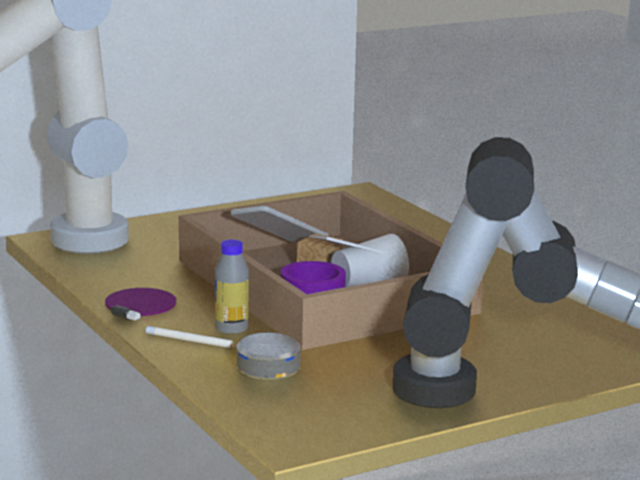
The camera sees the cup at 373,261 at a depth of 2.30 meters.
The 3D distance between the coaster at 142,300 and the bottle at 231,289 comes to 0.18 meters.
Of pixel 573,72 and pixel 278,373, the one with the larger depth is pixel 573,72.
The range from the camera to the coaster at 142,300 is 2.27 meters.
The distance separating the can at 268,356 and pixel 573,72 is roughly 5.08 meters.
From where the picture was taken, the can at 268,356 is about 2.02 meters away.
The estimated depth of the bottle at 231,289 from the camera is 2.15 meters.
